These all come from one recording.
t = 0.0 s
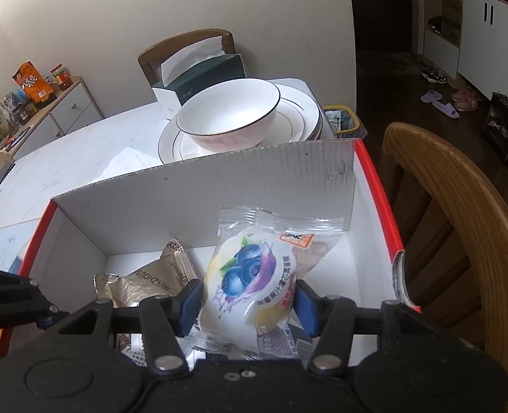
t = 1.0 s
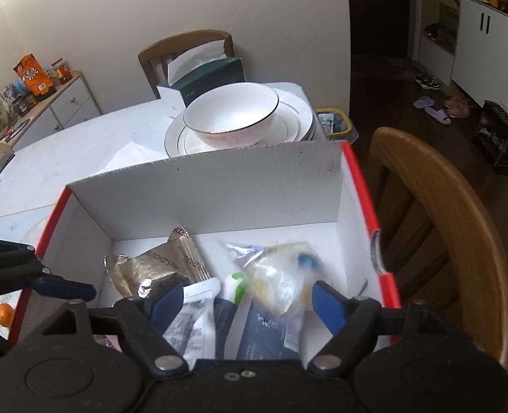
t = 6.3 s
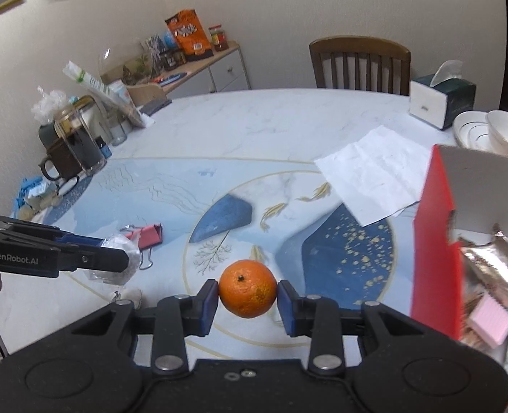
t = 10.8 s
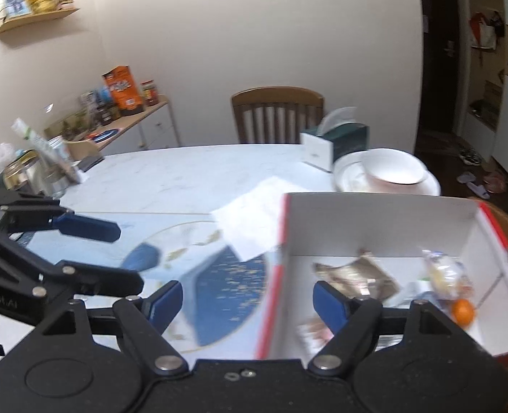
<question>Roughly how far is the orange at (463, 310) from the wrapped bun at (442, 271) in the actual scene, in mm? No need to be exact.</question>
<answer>59 millimeters.</answer>
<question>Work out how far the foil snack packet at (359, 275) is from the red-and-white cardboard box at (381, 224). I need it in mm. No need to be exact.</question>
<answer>81 millimeters.</answer>
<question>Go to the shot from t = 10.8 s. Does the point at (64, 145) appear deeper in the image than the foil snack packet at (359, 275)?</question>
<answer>Yep.</answer>
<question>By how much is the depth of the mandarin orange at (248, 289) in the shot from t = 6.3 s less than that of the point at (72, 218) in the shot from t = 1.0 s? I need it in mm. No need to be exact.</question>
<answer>111 millimeters.</answer>
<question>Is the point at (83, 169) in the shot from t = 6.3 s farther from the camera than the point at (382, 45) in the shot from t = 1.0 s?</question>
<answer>Nope.</answer>
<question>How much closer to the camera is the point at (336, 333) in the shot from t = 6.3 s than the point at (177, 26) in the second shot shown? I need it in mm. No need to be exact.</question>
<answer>866 millimeters.</answer>
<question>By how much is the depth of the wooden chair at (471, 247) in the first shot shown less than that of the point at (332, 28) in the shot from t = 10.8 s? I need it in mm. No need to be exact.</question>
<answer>747 millimeters.</answer>
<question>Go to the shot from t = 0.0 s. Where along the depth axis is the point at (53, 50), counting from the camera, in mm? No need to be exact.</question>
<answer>888 millimeters.</answer>
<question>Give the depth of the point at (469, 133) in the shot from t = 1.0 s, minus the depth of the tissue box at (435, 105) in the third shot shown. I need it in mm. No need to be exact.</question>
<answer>1059 millimeters.</answer>
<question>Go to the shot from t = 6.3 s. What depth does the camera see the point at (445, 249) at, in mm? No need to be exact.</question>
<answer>148 millimeters.</answer>
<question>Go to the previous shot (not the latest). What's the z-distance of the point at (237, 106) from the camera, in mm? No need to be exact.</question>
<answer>616 millimeters.</answer>
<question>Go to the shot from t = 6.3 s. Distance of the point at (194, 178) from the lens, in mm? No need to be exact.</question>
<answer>434 millimeters.</answer>
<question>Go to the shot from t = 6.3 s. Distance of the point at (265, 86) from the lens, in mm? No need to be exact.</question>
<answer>1304 millimeters.</answer>
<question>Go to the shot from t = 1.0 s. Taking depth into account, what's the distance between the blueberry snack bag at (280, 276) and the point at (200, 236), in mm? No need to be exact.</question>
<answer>133 millimeters.</answer>
